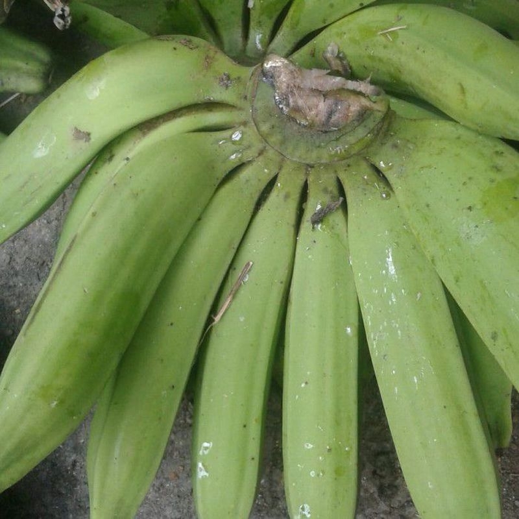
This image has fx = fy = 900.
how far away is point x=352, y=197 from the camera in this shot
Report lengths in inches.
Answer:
16.0 in.
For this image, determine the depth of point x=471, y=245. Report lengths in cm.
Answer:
36.0 cm.
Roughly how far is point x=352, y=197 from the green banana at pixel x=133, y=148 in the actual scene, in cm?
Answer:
~10.3 cm
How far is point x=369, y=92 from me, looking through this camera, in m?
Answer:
Depth: 0.367 m.
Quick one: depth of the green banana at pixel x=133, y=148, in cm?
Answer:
That's 41.4 cm.
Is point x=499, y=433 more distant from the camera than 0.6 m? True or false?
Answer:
false
